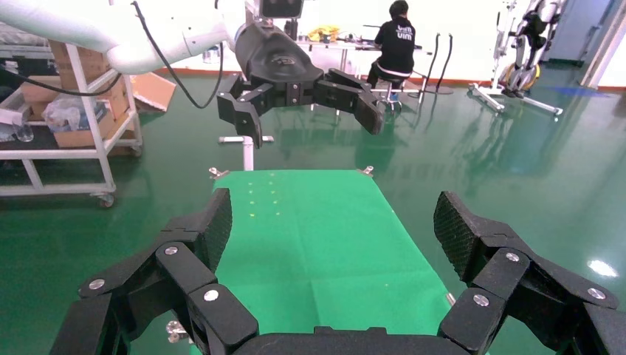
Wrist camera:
Give me the depth of the table at pixel (x=317, y=244). Use metres. Round it. Leave out the unit.
0.9

Give me the depth of the surface at (x=280, y=151). Use metres. Round it. Leave out the unit.
3.1

Give me the depth of the surface at (x=251, y=299). Use metres. Round it. Leave out the unit.
0.7

Give me the depth of the surface at (x=562, y=80). Use metres. Round it. Leave out the unit.
5.5

Give me the depth of the surface at (x=169, y=153). Use metres. Round it. Leave out the unit.
2.6

Give me the depth of the surface at (x=476, y=49). Use metres. Round it. Leave out the unit.
4.8

Is the distance from the camera to the surface at (x=290, y=129) smaller than the distance from the camera to the surface at (x=356, y=19)? Return a boolean.
True

